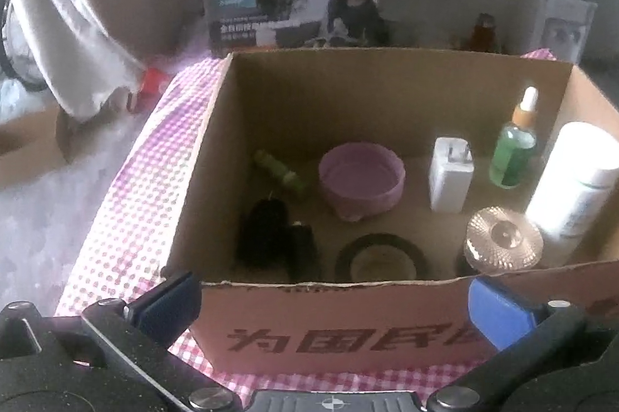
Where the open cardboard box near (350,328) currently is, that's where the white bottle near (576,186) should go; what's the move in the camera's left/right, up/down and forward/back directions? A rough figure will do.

Left 15 centimeters; down 7 centimeters; back 5 centimeters

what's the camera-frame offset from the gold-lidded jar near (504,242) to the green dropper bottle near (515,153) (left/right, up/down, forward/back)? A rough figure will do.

Right 4 centimeters; up 6 centimeters; forward 7 centimeters

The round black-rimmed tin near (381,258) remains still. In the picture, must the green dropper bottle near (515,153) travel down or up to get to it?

Down

